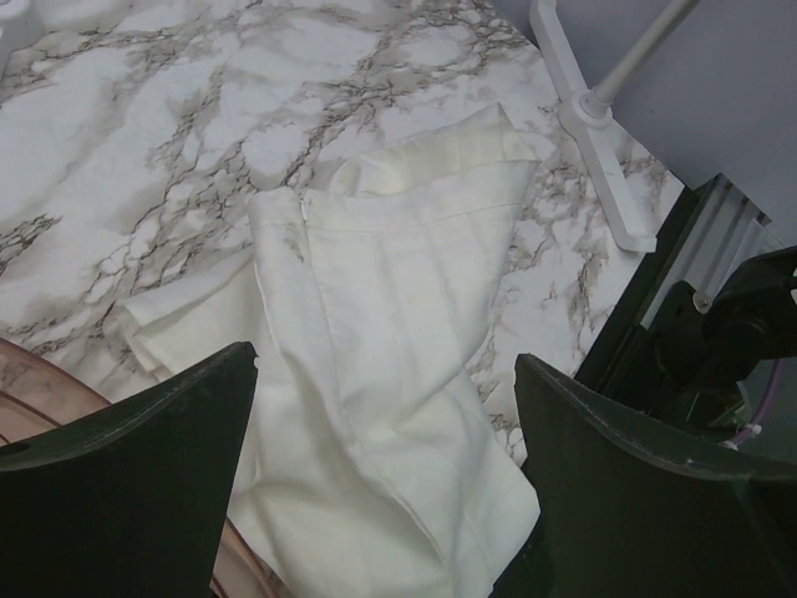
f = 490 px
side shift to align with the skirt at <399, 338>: 0.5cm to the right
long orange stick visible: No
